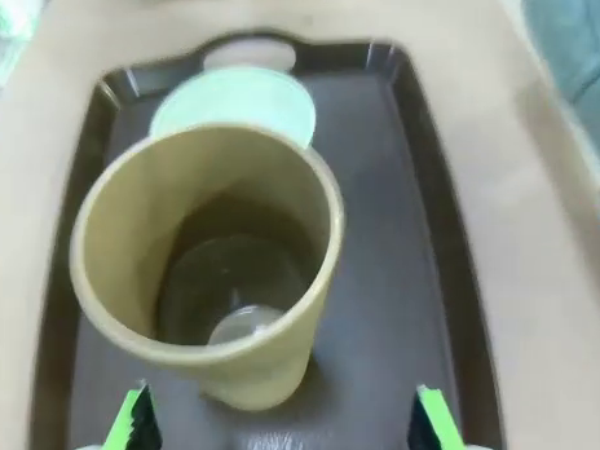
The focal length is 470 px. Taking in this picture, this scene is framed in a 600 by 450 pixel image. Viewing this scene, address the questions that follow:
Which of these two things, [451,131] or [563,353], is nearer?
[563,353]

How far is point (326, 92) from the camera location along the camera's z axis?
0.40 m

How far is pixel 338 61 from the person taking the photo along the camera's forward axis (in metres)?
0.41

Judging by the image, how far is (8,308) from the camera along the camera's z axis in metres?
0.31

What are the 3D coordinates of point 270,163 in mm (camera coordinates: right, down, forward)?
(-11, -23, 174)

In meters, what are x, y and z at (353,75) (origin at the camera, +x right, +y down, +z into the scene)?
(0.049, -0.135, 0.409)

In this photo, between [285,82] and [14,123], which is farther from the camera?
[14,123]

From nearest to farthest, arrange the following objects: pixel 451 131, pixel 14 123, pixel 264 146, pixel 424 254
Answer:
pixel 264 146, pixel 424 254, pixel 451 131, pixel 14 123

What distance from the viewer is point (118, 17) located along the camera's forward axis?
0.50 m

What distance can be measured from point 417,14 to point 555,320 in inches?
13.52

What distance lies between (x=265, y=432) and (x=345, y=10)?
0.42m

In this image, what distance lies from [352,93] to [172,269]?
252mm

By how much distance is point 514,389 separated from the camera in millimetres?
261

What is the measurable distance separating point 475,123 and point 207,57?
243mm

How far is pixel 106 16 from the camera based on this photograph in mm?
503

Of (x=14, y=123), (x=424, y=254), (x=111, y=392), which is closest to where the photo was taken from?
(x=111, y=392)

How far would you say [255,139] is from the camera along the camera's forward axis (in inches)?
6.55

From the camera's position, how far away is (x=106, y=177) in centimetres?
15.5

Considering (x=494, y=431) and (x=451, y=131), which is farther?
(x=451, y=131)

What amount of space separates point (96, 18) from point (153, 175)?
450mm

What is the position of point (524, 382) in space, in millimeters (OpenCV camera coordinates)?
(144, 97, 263)

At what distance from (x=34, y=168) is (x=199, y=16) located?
0.24 meters

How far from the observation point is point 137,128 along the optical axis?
1.273 feet
